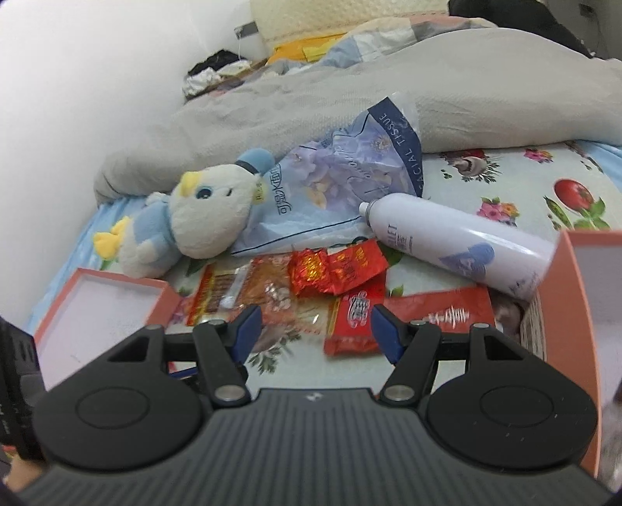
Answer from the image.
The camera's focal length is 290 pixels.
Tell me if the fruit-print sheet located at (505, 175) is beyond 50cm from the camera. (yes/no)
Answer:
No.
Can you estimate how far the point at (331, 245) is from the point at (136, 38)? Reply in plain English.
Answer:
About 171.7cm, straight-line.
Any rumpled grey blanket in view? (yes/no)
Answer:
Yes.
